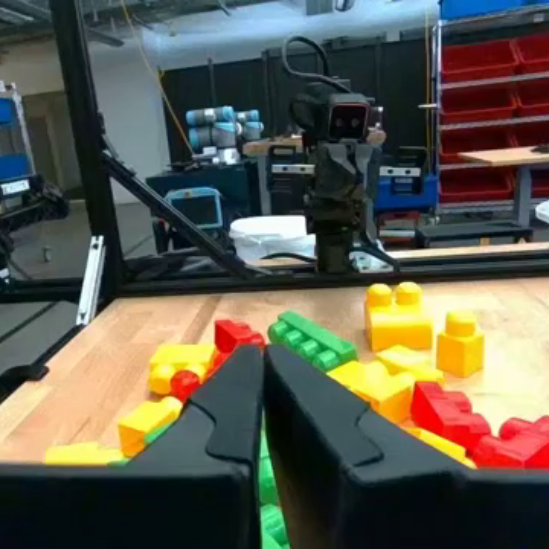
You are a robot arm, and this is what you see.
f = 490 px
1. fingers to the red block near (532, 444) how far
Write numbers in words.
thirty-one centimetres
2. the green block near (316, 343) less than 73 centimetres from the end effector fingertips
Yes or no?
yes
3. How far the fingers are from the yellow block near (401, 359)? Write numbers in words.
thirty-nine centimetres
